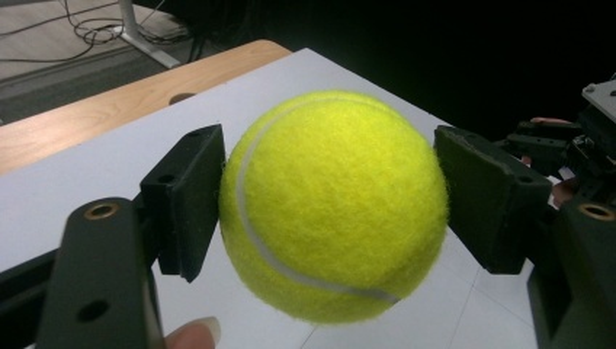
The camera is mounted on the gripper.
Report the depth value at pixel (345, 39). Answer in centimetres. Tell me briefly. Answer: The distance between the lens and pixel (345, 39) is 126.7 centimetres.
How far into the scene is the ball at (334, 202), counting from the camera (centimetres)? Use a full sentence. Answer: In camera coordinates, the ball at (334, 202) has a depth of 6.0 centimetres.
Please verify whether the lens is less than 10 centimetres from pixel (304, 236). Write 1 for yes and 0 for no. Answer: 1
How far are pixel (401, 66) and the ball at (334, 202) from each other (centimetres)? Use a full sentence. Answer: The actual distance between pixel (401, 66) and the ball at (334, 202) is close to 117.2 centimetres.
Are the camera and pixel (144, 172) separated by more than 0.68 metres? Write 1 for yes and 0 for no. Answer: 0
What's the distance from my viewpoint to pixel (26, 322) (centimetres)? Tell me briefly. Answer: Measured from the camera, pixel (26, 322) is 6.4 centimetres away.
